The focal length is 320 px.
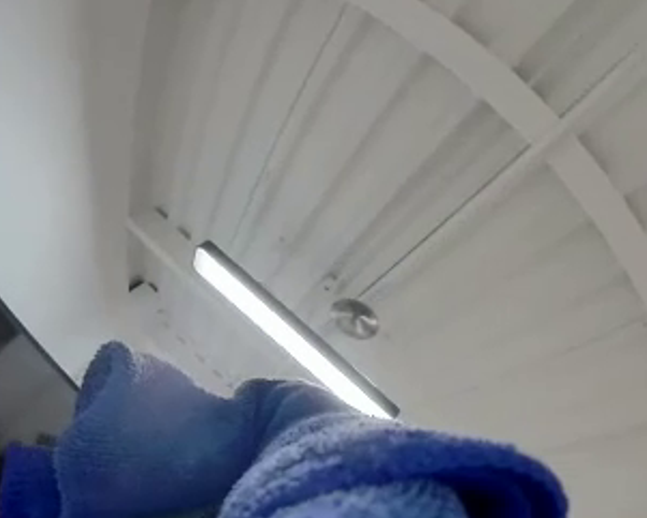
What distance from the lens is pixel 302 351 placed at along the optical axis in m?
1.369

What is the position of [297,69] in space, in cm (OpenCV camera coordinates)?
(-8.2, -73.3, 122.4)

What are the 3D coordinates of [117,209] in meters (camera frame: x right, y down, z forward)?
(-1.296, -0.371, 1.869)

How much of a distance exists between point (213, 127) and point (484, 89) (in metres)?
1.215

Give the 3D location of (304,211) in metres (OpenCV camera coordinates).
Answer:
(-0.089, -0.225, 1.562)

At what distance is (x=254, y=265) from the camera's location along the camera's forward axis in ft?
6.381

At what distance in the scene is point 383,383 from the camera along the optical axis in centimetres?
187.4

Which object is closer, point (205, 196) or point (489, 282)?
point (489, 282)

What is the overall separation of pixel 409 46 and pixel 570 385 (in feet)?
4.826

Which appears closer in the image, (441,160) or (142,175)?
(441,160)

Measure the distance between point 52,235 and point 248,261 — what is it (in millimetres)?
1160

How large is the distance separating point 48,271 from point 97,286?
22.59 inches

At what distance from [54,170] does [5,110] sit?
0.445 m

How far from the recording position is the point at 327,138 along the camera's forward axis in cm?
131.5

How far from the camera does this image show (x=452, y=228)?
4.052ft

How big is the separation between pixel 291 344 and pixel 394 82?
3.574ft

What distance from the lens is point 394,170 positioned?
4.098 feet

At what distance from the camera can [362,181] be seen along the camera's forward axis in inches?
52.63

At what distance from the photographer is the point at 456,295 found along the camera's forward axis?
1.359m

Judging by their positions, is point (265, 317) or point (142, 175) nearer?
point (265, 317)

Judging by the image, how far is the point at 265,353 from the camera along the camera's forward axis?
7.719ft
